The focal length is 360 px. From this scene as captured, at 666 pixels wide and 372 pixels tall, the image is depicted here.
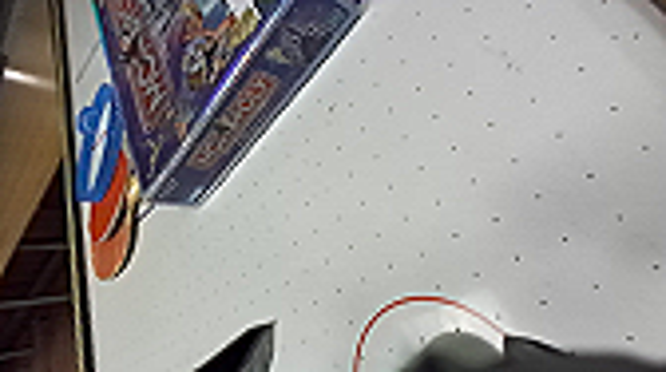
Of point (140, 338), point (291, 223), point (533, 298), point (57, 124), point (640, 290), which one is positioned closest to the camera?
point (640, 290)

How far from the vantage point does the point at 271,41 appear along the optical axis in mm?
277

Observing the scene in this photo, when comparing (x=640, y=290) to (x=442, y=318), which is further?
(x=442, y=318)

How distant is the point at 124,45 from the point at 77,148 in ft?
1.198

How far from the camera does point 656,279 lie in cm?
16.5

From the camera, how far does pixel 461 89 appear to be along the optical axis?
23.2cm

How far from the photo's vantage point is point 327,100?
1.003 ft

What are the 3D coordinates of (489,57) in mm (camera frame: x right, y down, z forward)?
(98, -80, 223)

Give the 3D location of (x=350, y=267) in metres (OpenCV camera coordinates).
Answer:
(0.014, 0.062, 0.274)

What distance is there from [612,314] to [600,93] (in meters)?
0.112

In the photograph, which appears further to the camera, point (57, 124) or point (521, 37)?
point (57, 124)

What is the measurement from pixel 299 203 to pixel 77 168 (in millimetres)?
552

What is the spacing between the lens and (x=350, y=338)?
26.8 cm

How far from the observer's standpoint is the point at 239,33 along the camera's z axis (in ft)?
0.944

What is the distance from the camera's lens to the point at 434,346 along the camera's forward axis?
22.8 cm

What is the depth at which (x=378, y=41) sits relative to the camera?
0.278 meters

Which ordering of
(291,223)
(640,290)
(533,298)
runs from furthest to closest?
1. (291,223)
2. (533,298)
3. (640,290)

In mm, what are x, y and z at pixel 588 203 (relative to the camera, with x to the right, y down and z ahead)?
(131, 9, 183)

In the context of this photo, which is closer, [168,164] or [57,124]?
[168,164]

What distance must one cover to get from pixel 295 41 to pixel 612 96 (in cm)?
21.2

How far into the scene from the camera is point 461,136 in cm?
22.9

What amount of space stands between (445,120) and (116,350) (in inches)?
21.66

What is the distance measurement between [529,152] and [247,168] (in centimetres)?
25.4
